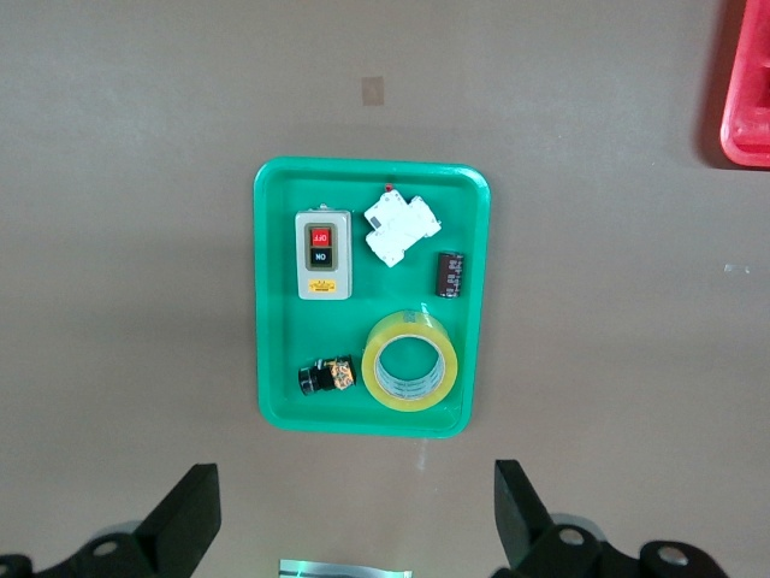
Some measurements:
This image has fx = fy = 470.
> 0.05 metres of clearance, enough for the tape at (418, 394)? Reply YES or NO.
NO
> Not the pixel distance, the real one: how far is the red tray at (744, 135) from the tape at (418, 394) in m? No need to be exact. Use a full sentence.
The tape at (418, 394) lies at a distance from the red tray at (744, 135) of about 0.46 metres.
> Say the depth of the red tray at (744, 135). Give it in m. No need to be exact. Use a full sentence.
From where the picture was taken, the red tray at (744, 135) is about 0.51 metres away.
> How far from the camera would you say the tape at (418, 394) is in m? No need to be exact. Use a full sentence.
The scene depth at the tape at (418, 394) is 0.55 metres.
